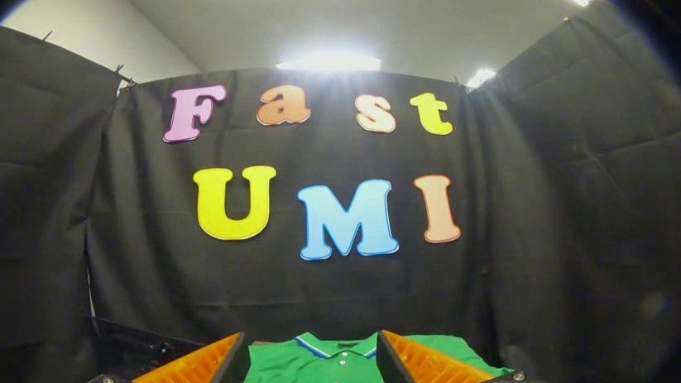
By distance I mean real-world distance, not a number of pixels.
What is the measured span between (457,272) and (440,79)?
1165mm

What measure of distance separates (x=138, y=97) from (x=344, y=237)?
1273mm

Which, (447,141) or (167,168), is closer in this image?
(167,168)

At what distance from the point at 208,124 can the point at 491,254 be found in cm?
130.1

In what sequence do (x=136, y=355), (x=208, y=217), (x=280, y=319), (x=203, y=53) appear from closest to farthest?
(x=136, y=355), (x=280, y=319), (x=208, y=217), (x=203, y=53)

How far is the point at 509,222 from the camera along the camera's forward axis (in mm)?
855

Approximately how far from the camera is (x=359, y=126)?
110.1cm

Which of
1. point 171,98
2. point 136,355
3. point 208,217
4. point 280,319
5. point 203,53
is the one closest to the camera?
point 136,355

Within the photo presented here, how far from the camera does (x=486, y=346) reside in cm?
78.6

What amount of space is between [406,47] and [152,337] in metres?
2.87

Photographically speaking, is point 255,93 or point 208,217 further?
point 255,93

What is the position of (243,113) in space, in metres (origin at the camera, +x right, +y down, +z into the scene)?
(-0.412, -0.401, 1.092)

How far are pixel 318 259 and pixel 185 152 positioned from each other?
2.419 ft

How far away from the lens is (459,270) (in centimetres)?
91.3

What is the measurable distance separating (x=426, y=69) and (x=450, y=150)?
2006 millimetres

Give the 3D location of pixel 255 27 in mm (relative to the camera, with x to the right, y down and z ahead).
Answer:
(-712, -1746, 1945)

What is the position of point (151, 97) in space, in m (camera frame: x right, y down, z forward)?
(-0.911, -0.580, 1.035)

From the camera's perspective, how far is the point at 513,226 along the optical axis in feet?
2.75

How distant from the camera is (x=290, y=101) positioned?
1138 millimetres

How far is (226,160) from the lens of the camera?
1.02 m

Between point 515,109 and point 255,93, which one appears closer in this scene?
point 515,109

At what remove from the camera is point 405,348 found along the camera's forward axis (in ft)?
0.38

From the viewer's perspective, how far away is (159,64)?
5.391ft
